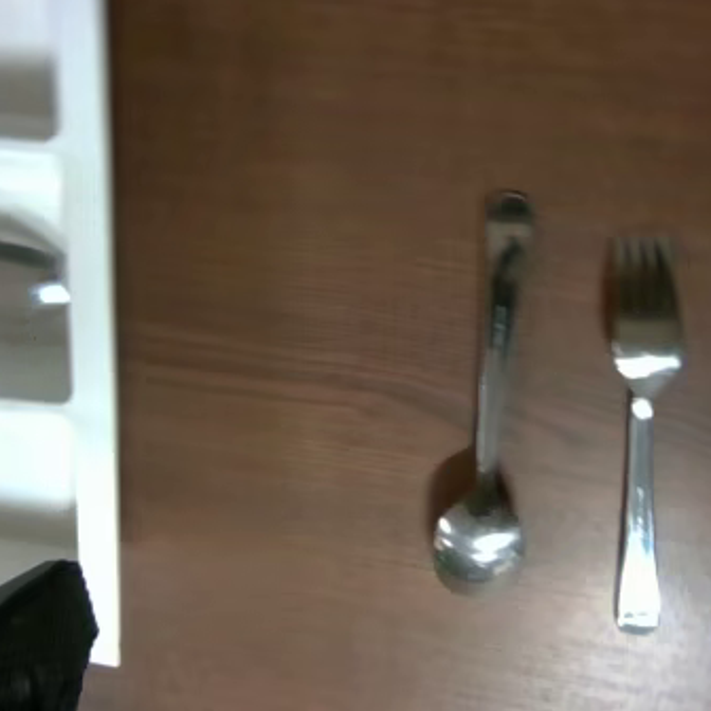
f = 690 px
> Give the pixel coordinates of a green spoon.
not in the image
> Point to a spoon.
column 487, row 430
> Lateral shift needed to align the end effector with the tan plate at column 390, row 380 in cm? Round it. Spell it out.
can't see any tan plate
